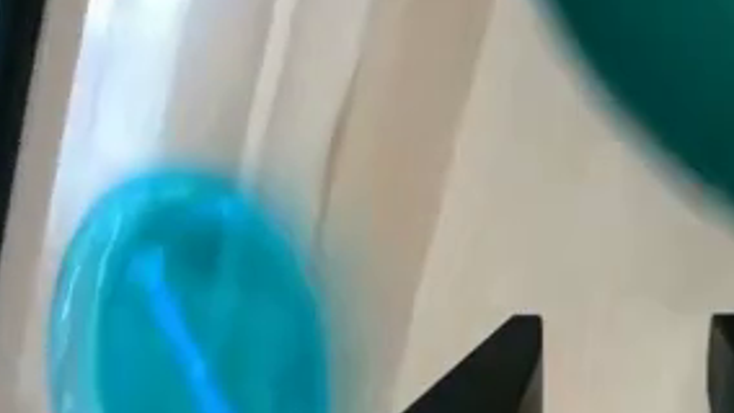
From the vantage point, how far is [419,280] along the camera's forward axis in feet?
0.935

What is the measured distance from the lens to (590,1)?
209mm

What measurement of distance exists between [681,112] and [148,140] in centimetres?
24.2

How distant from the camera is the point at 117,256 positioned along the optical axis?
38.0 centimetres

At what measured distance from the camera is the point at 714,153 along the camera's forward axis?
18.6cm

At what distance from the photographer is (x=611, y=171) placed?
243mm

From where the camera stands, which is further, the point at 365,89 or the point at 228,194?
the point at 228,194

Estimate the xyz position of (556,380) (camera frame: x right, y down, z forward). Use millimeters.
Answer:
(58, 54, 252)

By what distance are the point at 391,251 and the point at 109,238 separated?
0.480 feet

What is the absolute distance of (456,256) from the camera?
276mm

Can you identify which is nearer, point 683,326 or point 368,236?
point 683,326

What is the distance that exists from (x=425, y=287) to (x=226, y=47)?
0.430 feet

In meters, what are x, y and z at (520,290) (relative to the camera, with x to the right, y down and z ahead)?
(0.049, 0.027, 0.261)

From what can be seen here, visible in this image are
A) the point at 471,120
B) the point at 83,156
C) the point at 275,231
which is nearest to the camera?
the point at 471,120

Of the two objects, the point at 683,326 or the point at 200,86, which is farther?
the point at 200,86

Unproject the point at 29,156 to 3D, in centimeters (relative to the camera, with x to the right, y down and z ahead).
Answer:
(-15.0, -2.3, 42.3)

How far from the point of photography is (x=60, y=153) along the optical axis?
0.409 m

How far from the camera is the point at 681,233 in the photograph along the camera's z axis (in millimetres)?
229

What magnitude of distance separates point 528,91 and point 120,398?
0.728 ft

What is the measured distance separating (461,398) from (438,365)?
8.06 inches

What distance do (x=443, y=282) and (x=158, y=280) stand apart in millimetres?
137

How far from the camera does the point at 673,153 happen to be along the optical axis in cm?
18.9

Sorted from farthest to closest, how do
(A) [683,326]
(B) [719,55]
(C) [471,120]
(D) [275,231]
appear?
(D) [275,231]
(C) [471,120]
(A) [683,326]
(B) [719,55]
